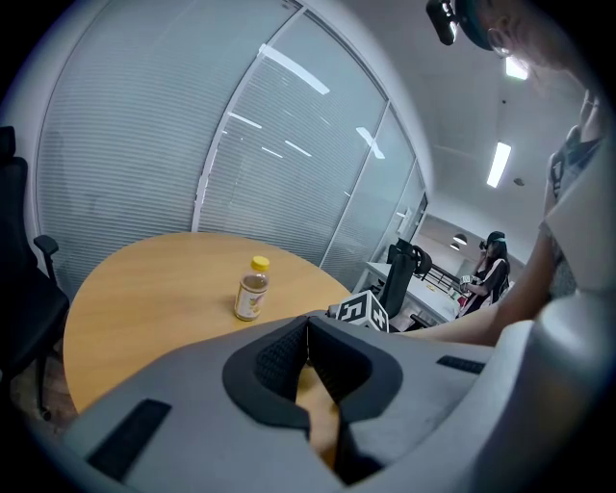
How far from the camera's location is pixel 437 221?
3085mm

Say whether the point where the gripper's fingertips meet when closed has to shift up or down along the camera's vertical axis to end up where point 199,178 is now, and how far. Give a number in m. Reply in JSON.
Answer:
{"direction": "up", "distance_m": 0.406}

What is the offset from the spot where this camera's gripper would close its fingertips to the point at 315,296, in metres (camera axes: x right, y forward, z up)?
(0.022, 0.464, -0.146)

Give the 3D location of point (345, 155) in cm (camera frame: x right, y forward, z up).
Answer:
(29.5, 102.1, 72.8)

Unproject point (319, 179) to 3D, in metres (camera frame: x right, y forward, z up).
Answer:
(0.083, 1.003, 0.496)

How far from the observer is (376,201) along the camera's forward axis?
5.026ft

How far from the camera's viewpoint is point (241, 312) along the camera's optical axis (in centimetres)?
33.0

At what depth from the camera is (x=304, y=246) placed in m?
1.222

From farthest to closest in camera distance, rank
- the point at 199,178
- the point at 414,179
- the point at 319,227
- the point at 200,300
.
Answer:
the point at 414,179, the point at 319,227, the point at 199,178, the point at 200,300

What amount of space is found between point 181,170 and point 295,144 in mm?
654

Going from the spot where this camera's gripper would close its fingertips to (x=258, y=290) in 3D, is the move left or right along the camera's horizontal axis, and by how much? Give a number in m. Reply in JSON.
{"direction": "left", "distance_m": 0.121}

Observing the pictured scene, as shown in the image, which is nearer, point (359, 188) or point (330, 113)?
point (330, 113)

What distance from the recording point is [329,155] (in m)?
0.953

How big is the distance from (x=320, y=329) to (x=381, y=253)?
8.239 ft

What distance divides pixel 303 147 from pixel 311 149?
0.060 metres

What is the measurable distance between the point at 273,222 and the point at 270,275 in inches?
18.85

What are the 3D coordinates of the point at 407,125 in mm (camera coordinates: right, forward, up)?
(1203, 1236, 1470)

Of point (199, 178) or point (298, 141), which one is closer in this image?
point (199, 178)

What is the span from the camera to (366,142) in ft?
3.513

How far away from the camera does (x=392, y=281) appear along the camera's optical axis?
73.4 cm

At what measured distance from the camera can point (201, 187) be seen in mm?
620

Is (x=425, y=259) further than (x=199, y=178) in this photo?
Yes

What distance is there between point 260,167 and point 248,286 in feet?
2.363

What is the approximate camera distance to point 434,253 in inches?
127.44

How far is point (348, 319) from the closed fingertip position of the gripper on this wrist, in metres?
0.111

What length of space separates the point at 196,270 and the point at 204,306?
17.3 centimetres

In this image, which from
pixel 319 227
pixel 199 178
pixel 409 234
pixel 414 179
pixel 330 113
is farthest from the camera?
pixel 409 234
